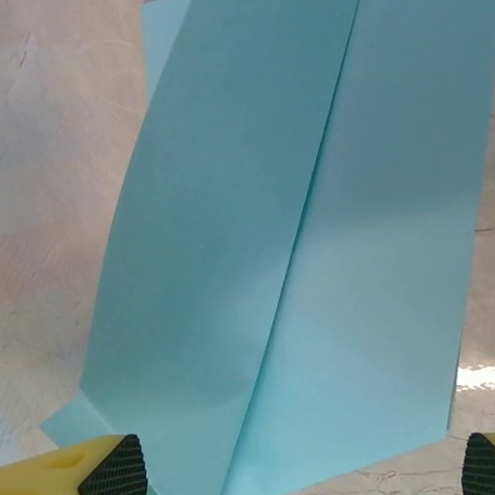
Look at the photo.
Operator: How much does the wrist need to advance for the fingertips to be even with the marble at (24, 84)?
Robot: about 4.9 in
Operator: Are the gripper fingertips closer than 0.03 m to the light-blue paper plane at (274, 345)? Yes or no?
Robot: no
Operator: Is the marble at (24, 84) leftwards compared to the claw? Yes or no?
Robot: yes
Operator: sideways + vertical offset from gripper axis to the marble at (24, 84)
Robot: 4.0 in left and 2.2 in up
